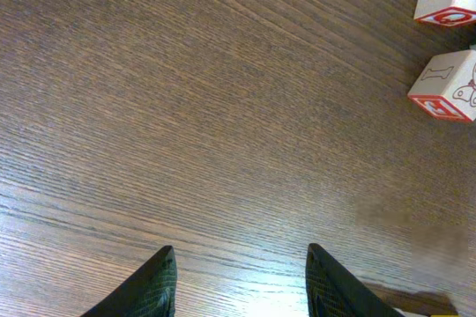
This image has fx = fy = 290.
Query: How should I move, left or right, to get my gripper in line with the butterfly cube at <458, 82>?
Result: right
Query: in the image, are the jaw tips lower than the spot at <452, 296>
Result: no
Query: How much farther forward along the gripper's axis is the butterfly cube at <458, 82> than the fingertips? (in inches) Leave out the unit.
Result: 3.8
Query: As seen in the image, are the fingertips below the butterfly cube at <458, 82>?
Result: yes
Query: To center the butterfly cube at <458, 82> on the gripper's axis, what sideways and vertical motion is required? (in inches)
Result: 4.9 to the right, then 1.6 up
